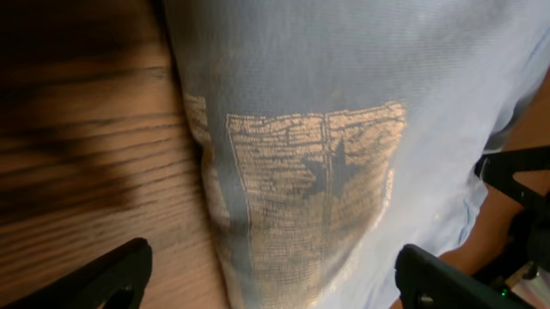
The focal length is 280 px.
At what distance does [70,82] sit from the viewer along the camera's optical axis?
80 millimetres

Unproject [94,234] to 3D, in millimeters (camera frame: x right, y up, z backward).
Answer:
(-68, -30, -103)

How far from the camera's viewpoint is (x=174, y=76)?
0.092 meters

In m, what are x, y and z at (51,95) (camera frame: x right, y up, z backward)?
(-0.064, 0.017, -0.079)

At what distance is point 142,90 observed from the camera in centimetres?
9.0

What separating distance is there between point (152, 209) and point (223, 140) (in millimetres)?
57

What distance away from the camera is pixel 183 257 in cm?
12.9

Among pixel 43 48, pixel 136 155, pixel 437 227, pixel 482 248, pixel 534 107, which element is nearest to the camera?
pixel 43 48

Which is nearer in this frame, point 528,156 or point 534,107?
point 528,156

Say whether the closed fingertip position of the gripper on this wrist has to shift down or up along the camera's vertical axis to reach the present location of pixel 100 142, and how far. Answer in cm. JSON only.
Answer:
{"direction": "up", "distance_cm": 3.8}

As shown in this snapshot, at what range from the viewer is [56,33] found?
0.241 ft

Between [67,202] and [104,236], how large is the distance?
0.020 metres

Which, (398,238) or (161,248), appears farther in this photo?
(398,238)

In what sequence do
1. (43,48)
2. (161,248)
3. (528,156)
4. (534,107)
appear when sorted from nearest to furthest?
(43,48) → (161,248) → (528,156) → (534,107)

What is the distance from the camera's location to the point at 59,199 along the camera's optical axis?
9.2 cm

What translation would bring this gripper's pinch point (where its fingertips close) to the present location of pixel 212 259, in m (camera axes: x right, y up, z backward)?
(-0.031, -0.018, -0.043)

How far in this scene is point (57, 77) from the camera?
0.078 meters

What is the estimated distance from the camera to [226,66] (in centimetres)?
6.4

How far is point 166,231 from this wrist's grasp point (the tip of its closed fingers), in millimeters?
51

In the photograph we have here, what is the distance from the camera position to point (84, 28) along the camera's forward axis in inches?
2.99

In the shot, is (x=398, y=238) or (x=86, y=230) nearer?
(x=86, y=230)

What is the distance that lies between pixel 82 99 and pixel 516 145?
0.335m

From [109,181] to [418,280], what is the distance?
10.5 centimetres

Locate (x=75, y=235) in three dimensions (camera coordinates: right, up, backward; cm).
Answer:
(-7.3, -2.9, -10.0)

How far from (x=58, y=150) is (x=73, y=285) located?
0.045 meters

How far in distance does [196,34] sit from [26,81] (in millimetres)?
51

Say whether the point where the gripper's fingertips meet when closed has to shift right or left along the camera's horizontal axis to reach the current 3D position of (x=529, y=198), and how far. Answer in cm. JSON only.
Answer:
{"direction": "right", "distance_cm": 15.0}
